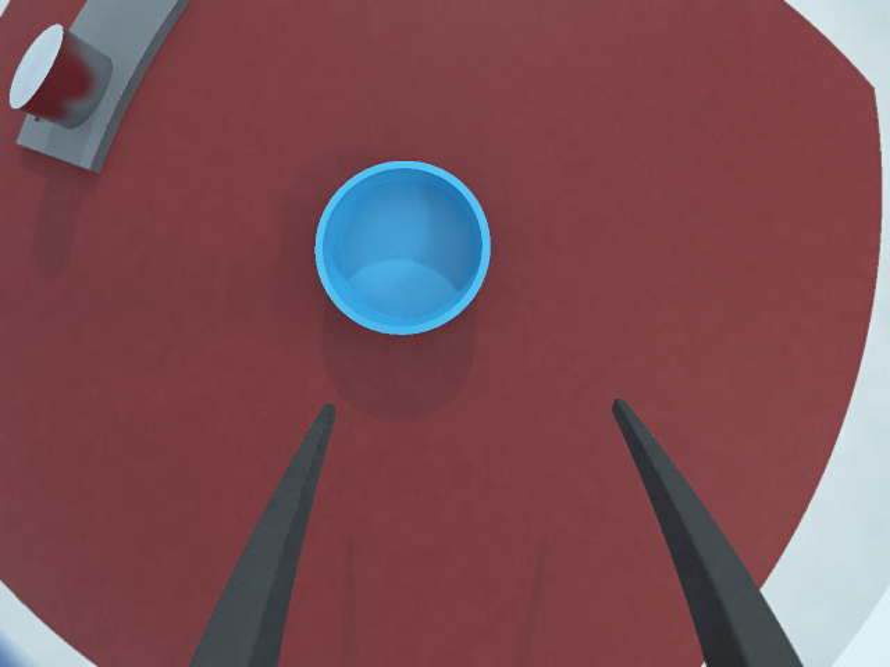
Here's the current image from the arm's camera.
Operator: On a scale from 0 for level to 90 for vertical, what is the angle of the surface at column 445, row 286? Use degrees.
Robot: 0 degrees
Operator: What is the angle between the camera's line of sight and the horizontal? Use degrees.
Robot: 84 degrees
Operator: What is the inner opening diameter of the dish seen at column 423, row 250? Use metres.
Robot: 0.055 metres
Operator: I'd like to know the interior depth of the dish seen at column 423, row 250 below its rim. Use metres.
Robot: 0.019 metres
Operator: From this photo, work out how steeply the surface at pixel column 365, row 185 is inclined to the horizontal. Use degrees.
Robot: 84 degrees
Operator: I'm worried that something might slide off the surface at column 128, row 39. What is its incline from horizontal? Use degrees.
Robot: 0 degrees
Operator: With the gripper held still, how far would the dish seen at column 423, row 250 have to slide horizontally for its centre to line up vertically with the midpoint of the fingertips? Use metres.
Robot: 0.055 metres
